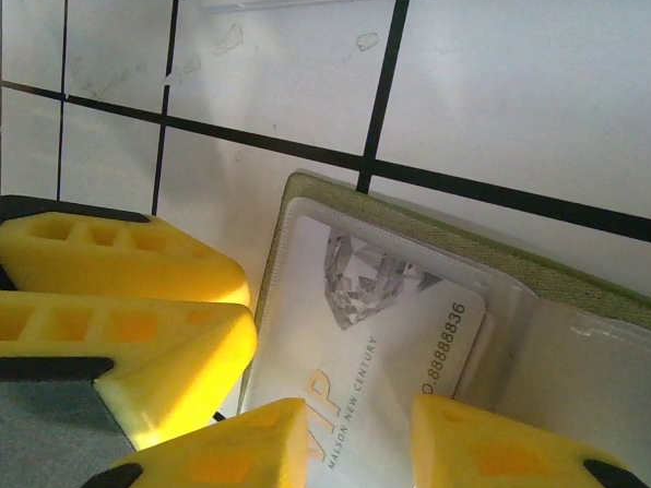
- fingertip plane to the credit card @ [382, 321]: 2 cm
